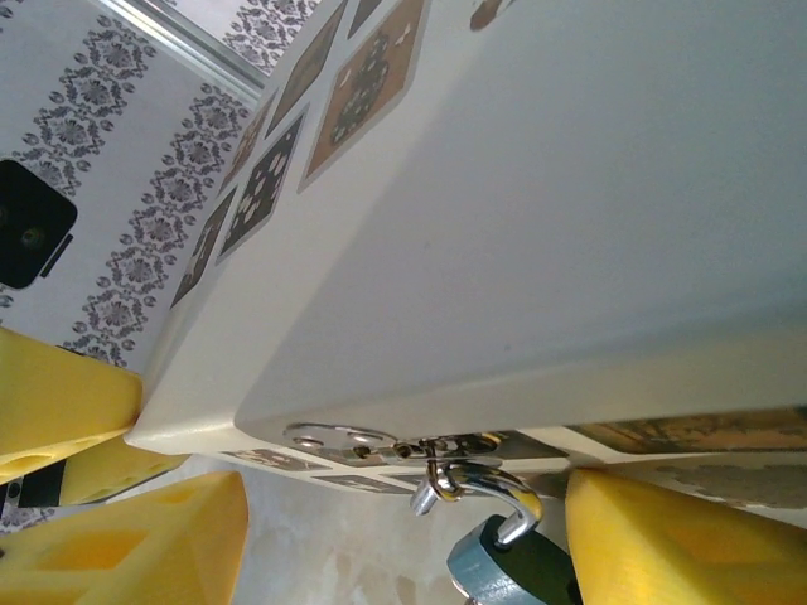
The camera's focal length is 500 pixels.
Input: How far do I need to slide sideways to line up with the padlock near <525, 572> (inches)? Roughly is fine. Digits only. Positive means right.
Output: 1
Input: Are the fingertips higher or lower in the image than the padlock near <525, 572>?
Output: higher
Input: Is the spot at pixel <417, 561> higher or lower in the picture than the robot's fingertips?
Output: lower
